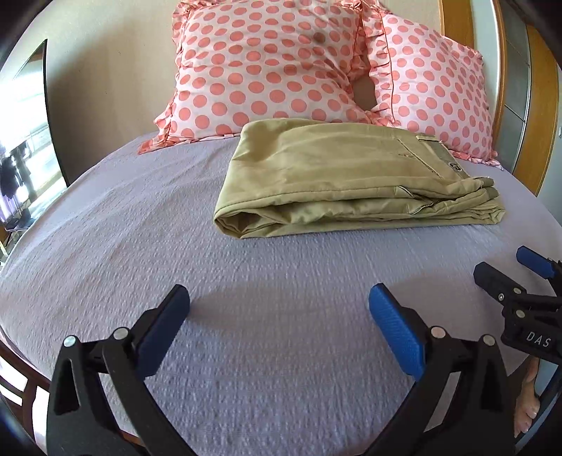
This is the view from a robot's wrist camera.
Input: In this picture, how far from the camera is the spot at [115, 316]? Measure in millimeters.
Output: The spot at [115, 316] sits about 96 mm away.
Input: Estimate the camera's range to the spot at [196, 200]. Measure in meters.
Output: 0.192 m, roughly.
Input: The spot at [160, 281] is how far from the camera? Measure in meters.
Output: That's 0.120 m.
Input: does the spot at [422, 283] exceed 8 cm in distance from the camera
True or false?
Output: True.
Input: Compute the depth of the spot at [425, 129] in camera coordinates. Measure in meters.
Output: Estimated at 0.345 m.
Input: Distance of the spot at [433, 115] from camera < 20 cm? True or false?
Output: False.
